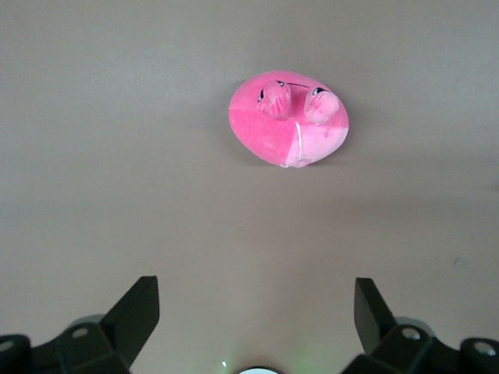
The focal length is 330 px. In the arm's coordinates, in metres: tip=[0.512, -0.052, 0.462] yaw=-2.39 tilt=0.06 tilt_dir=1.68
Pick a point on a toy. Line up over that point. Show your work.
Toy: at (287, 117)
Where the gripper would land: (281, 171)
Error right in the image: about 0.014 m
Error up in the image: about 0.095 m
Image right, in the arm's axes = (cos(yaw), sin(yaw)) = (cos(-2.39), sin(-2.39)) = (-0.731, -0.683)
Image up, in the arm's axes = (-sin(yaw), cos(yaw)) = (0.683, -0.731)
Move = error right * image right + error up * image up = 0.014 * (-0.731, -0.683) + 0.095 * (0.683, -0.731) = (0.055, -0.079) m
New position = tip + move = (0.512, -0.052) + (0.055, -0.079) = (0.567, -0.131) m
Length of the move = sqrt(0.055^2 + (-0.079)^2) = 0.096 m
Lined up to begin with (within 0.02 m)? 0.096 >= 0.02, so no
